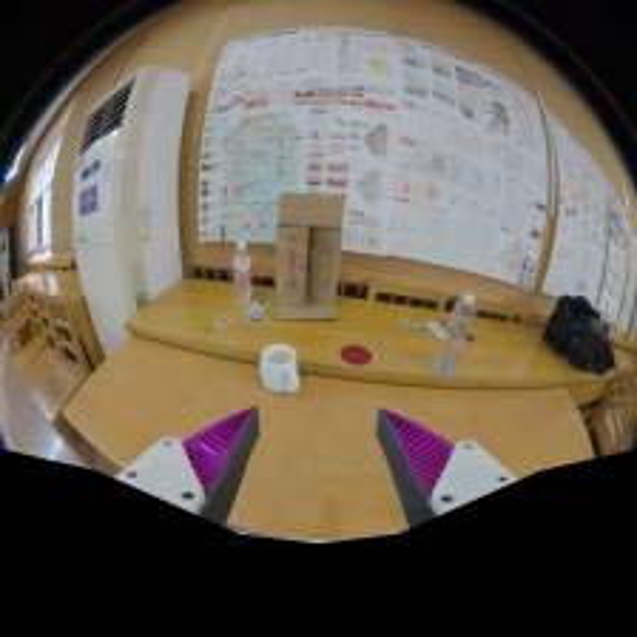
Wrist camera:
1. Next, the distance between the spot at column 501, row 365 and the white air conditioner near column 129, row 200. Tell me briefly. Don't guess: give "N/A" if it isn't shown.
Roughly 143.9 centimetres.
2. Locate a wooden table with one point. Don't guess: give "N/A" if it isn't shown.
column 314, row 456
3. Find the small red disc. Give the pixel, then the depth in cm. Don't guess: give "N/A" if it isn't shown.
column 356, row 356, 68.5 centimetres
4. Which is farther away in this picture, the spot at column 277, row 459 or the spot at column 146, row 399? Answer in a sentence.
The spot at column 146, row 399 lies farther out.
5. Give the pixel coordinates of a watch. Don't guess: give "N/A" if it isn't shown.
N/A
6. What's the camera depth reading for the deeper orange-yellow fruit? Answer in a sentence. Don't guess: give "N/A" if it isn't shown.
N/A
